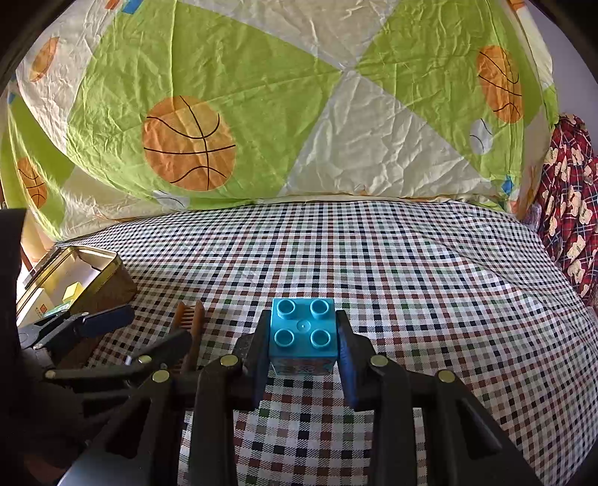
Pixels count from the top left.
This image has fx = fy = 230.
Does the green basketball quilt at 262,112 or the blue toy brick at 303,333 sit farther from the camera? The green basketball quilt.
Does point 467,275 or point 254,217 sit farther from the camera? Point 254,217.
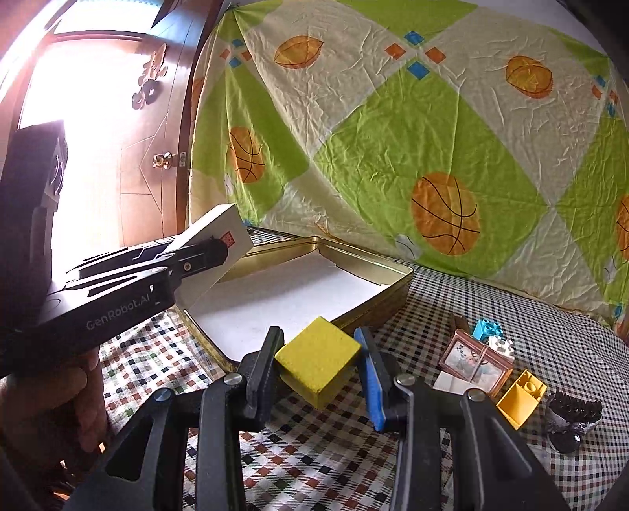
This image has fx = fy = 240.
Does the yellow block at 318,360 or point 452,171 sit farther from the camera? Point 452,171.
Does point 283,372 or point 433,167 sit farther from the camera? Point 433,167.
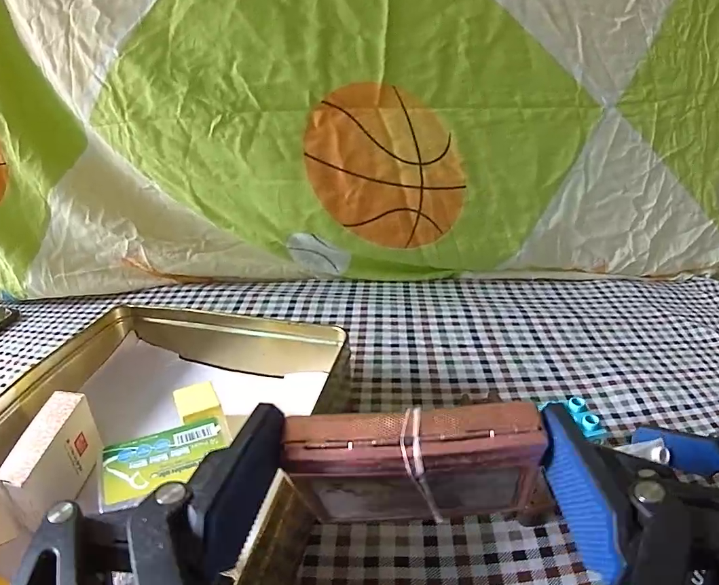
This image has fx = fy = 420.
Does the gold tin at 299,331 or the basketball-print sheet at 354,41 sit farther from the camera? The basketball-print sheet.
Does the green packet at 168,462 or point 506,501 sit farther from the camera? The green packet at 168,462.
